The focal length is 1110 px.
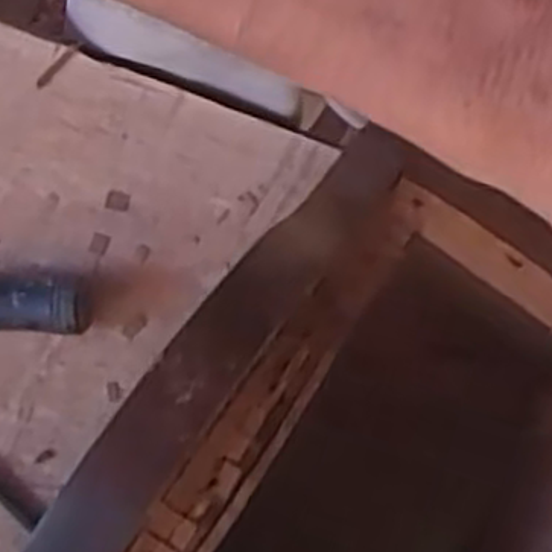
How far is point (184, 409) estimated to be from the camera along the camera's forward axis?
30.2cm

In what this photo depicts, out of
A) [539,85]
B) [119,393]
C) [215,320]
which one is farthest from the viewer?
[119,393]

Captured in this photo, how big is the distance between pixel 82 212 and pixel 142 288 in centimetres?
4.9

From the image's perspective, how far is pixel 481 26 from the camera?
212 millimetres

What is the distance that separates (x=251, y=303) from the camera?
329 mm

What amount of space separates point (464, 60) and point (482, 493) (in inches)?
13.79

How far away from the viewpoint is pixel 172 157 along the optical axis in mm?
551

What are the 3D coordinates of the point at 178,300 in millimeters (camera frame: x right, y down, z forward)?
(-48, 12, 539)

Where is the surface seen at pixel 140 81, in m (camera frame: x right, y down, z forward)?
(-0.069, -0.100, 0.558)

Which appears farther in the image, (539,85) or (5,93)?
(5,93)

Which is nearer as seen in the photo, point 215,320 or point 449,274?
point 215,320

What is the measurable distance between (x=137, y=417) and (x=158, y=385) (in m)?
0.010

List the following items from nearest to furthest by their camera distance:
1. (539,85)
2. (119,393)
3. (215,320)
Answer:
(539,85) → (215,320) → (119,393)

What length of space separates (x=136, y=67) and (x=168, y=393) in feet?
0.964

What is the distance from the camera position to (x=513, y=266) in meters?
0.468

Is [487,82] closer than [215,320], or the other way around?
[487,82]

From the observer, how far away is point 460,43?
0.214 m

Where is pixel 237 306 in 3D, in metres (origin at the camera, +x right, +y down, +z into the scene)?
(-0.011, 0.009, 0.325)

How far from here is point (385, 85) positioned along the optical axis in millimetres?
221

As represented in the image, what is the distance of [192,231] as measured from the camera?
54.7 centimetres

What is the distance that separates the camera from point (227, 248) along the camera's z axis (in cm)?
54.4

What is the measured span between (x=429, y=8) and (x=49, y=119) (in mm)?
366
